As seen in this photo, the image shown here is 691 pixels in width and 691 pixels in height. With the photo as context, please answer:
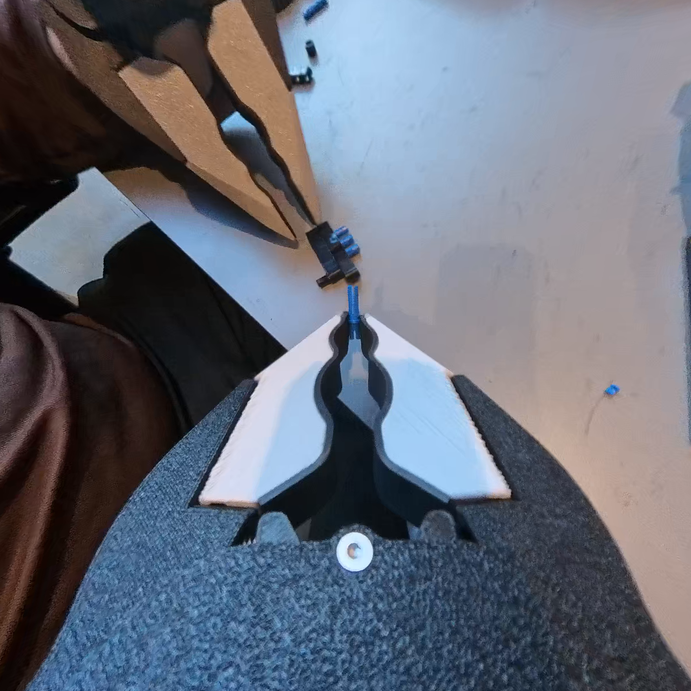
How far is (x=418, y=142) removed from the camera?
203mm

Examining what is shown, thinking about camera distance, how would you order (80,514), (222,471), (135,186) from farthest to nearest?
1. (135,186)
2. (80,514)
3. (222,471)

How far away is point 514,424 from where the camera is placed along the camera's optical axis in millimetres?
79

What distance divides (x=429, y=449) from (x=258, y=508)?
0.127 feet

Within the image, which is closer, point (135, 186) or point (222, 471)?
point (222, 471)

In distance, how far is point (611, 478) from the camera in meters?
0.126

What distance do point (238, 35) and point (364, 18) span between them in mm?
162

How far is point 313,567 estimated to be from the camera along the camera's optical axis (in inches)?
1.95

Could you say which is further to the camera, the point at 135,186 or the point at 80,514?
the point at 135,186

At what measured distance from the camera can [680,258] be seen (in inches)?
5.61

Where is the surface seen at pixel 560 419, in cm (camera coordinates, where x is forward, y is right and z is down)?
(13.7, 9.7, 3.3)

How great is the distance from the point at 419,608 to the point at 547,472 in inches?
1.64

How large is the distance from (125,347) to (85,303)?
0.466ft

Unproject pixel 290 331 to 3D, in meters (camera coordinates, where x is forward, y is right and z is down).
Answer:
(0.188, -0.032, -0.008)

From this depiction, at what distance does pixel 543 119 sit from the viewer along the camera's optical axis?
0.603 feet

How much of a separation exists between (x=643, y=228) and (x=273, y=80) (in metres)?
0.198

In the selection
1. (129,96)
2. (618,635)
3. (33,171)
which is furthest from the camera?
(33,171)

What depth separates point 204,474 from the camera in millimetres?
69

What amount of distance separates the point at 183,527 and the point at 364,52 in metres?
0.315

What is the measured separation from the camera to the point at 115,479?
223 mm

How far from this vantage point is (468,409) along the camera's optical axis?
0.084m

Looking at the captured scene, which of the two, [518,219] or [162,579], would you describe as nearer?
[162,579]

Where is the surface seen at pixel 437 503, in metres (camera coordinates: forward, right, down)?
(0.063, 0.019, 0.032)
